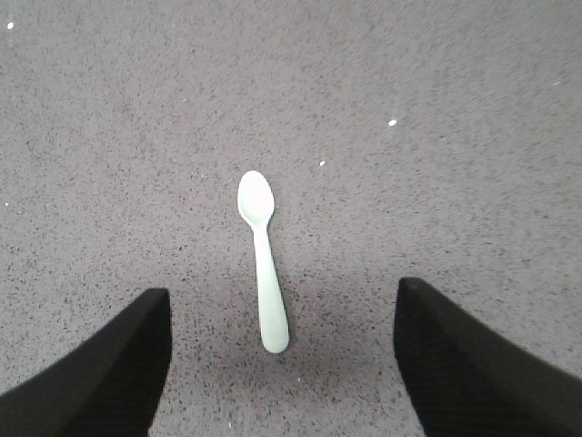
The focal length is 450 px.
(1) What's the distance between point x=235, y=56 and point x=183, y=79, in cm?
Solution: 6.3
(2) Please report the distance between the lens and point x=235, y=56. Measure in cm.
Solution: 49.9
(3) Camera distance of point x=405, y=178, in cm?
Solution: 42.9
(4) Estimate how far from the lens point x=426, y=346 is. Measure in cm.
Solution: 9.8
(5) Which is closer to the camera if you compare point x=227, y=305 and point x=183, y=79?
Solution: point x=227, y=305
